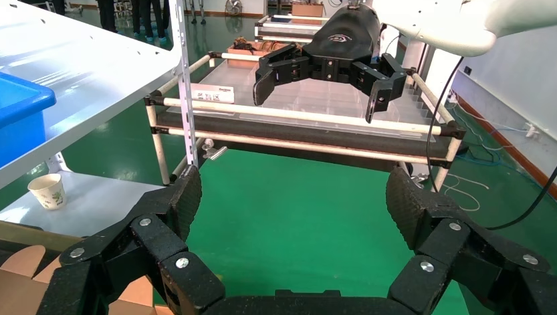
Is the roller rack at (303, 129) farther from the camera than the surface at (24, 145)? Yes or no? yes
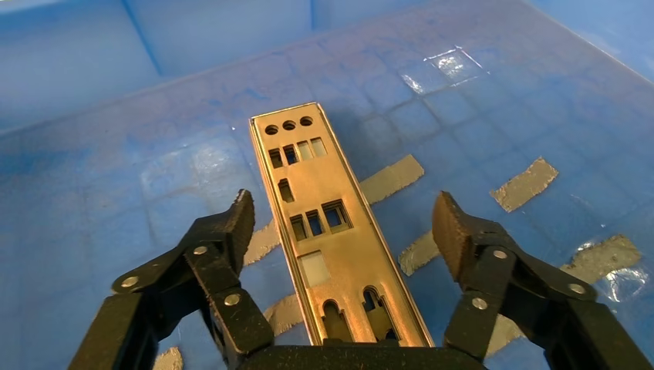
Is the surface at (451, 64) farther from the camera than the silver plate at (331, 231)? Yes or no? yes
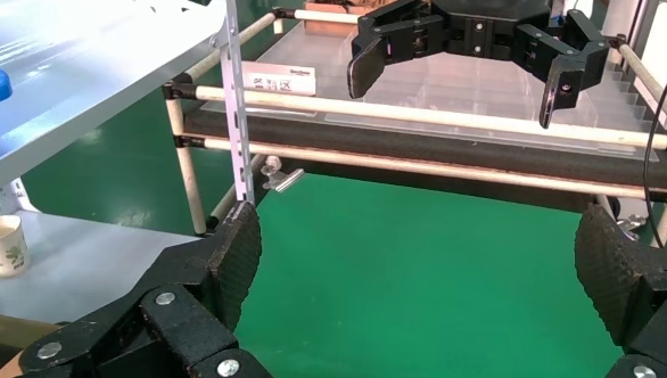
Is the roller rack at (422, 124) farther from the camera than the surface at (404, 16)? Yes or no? yes
